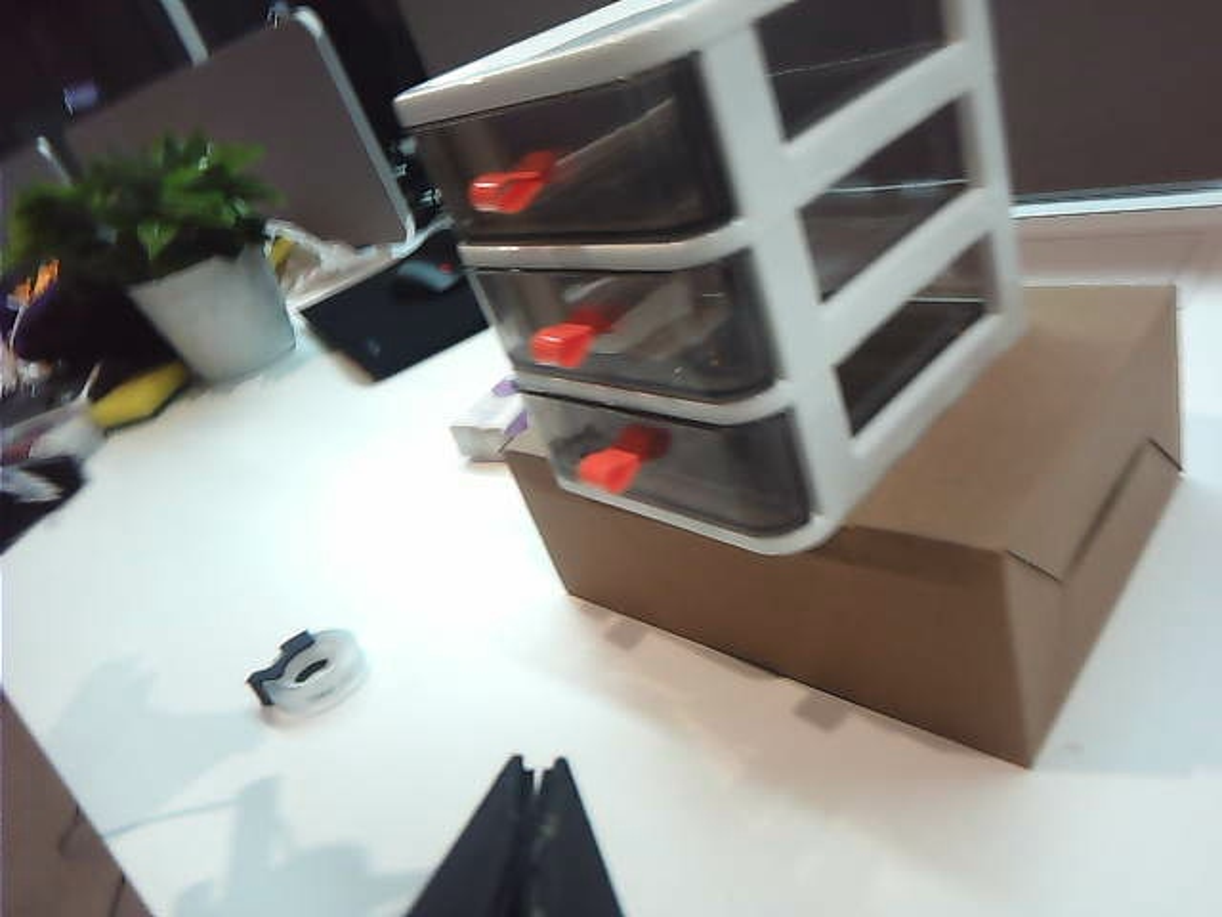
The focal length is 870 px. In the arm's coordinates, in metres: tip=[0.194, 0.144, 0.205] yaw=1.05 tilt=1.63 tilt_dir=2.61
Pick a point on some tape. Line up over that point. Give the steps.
Tape: pixel (310, 673)
Where the gripper would land: below the image
Offset right in the image ~ -0.223 m
Offset up in the image ~ 0.286 m
Image right, in the arm's axes = (cos(yaw), sin(yaw)) = (cos(1.05), sin(1.05)) = (0.498, 0.867)
Image up, in the arm's axes = (-sin(yaw), cos(yaw)) = (-0.867, 0.498)
Move = offset right * image right + offset up * image up = -0.223 * (0.498, 0.867) + 0.286 * (-0.867, 0.498) = (-0.359, -0.051) m
Goal = tip + move = (0.194, 0.144) + (-0.359, -0.051) = (-0.165, 0.093) m
Distance to move = sqrt((-0.359)**2 + (-0.051)**2) = 0.363 m
Lined up before the move (within 0.02 m)? 0.363 >= 0.02, so no
